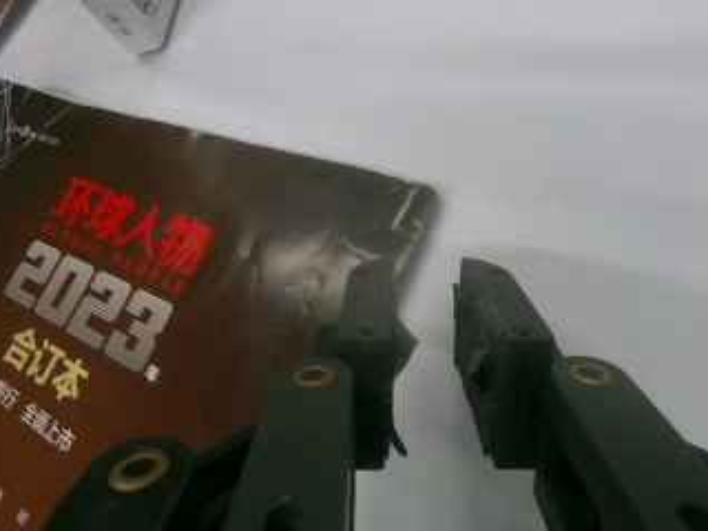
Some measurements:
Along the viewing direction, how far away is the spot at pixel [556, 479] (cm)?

6.7

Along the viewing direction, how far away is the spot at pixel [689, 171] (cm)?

11.0

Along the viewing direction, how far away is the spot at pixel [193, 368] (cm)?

14.0

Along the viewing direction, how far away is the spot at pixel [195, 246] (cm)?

15.5

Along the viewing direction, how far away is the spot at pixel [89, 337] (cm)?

15.9

